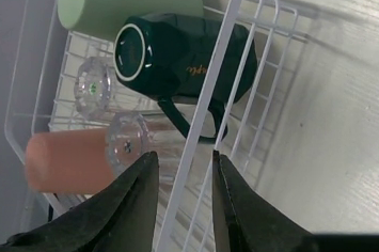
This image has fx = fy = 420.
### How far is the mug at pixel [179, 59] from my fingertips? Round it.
I'd put it at 8 in.

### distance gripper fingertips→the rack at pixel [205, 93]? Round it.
Something like 6 in.

